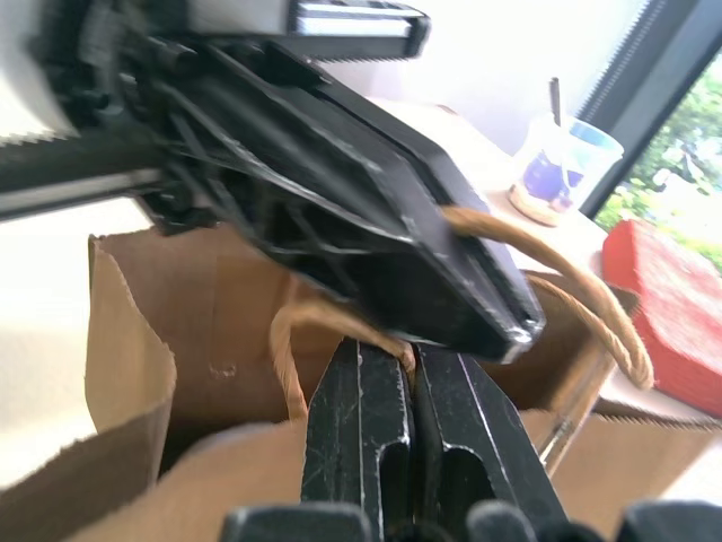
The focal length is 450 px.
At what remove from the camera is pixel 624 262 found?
43.5 centimetres

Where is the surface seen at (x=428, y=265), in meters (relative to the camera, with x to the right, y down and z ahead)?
(0.011, -0.001, 0.070)

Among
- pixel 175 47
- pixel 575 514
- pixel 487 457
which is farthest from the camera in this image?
pixel 575 514

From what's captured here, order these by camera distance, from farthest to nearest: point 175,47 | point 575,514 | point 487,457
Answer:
point 575,514 > point 175,47 > point 487,457

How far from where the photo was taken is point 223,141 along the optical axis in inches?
3.14

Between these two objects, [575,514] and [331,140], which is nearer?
[331,140]

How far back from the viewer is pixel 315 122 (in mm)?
76

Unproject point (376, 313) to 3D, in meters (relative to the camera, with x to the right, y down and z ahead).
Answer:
(0.003, 0.007, 0.075)

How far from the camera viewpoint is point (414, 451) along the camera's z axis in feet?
0.203

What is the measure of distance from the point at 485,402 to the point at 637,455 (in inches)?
3.88

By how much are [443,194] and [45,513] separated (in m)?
0.105

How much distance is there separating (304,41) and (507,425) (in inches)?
3.51

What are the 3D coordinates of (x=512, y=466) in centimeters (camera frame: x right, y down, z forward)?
(2.0, 2.6, 5.7)

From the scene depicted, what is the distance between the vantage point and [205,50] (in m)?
0.083

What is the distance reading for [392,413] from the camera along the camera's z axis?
0.206 feet

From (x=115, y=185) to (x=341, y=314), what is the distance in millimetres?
63

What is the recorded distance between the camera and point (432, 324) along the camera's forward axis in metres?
0.074

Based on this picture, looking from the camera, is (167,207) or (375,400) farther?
(167,207)

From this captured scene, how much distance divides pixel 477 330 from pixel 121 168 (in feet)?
0.268

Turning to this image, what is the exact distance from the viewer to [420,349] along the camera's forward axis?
0.073m

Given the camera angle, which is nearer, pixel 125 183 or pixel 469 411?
pixel 469 411

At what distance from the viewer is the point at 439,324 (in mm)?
74

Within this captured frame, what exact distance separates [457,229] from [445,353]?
0.067ft
